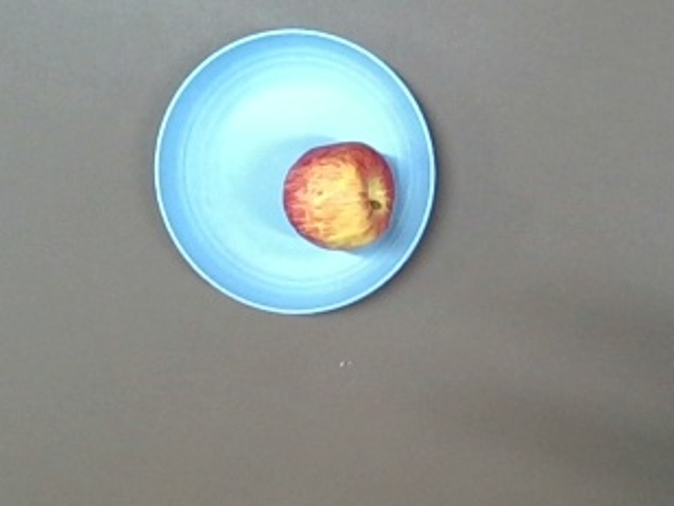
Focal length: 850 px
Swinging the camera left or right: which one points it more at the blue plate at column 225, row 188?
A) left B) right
A
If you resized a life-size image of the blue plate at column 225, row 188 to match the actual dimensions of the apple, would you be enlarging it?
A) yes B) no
B
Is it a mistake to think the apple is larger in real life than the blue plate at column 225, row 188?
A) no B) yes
B
